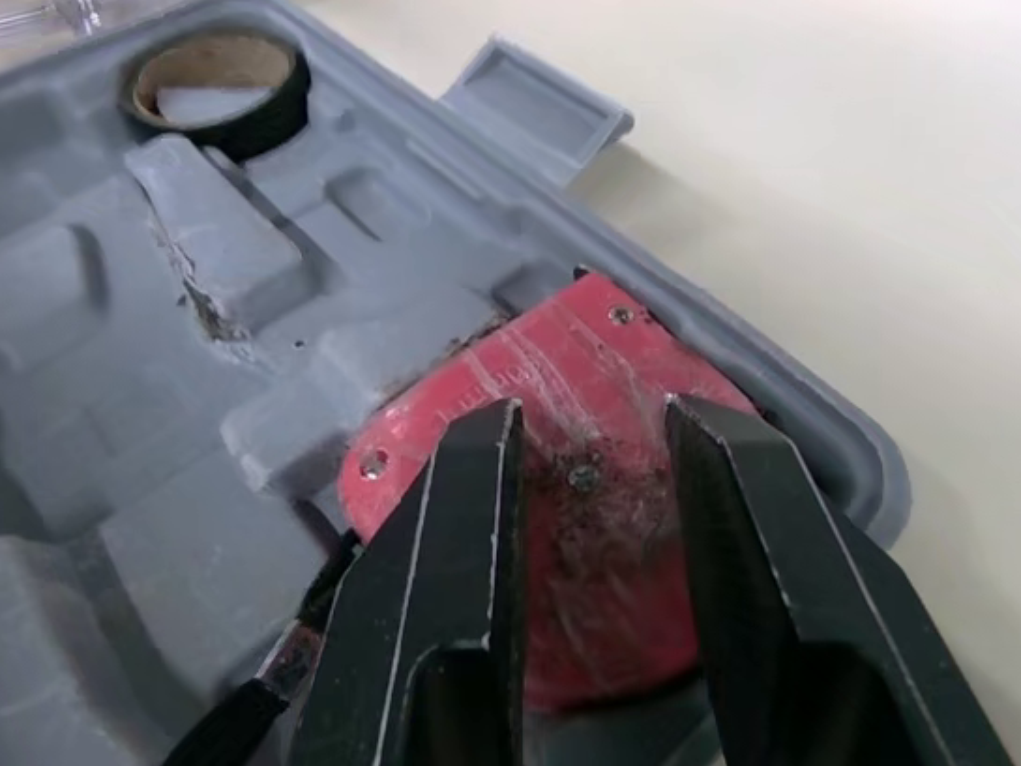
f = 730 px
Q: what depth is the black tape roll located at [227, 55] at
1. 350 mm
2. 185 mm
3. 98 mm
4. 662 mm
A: 2
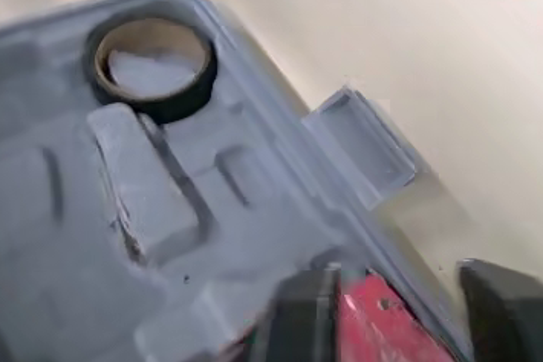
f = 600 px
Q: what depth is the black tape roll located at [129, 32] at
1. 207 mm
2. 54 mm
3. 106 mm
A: 1
